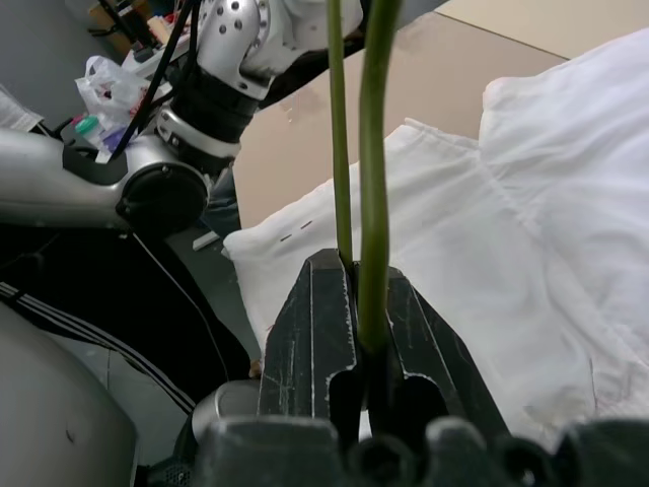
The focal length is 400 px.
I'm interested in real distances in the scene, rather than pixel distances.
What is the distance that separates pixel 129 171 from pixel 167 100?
5.8 cm

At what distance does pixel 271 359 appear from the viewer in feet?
0.205

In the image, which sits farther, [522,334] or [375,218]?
[522,334]

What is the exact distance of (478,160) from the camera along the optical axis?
34.3 centimetres

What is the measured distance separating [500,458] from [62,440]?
0.273 metres

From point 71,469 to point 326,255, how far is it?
24.9cm

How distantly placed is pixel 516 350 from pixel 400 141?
0.849ft

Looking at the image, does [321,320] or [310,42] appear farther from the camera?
[310,42]

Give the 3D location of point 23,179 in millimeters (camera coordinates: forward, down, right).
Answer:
(276, -43, -206)

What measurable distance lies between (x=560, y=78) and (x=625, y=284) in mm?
240

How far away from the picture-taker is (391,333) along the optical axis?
64mm

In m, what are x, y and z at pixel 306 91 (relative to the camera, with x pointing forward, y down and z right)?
(0.649, -0.242, -0.022)

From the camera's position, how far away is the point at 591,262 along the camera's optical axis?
220mm

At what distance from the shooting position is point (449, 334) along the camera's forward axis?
6.6cm

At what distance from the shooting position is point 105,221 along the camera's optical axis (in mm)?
300

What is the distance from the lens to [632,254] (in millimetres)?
207

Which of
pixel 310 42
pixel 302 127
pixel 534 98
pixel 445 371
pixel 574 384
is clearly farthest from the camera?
pixel 302 127

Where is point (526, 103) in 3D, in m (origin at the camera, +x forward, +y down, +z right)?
(0.362, -0.125, 0.187)

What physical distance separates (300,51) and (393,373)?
25.7cm

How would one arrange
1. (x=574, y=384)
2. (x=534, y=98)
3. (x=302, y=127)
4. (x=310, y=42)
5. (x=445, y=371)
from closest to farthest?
(x=445, y=371) → (x=574, y=384) → (x=310, y=42) → (x=534, y=98) → (x=302, y=127)

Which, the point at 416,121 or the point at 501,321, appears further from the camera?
the point at 416,121

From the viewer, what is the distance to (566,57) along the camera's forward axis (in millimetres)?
399

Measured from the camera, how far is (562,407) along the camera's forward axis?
190 millimetres
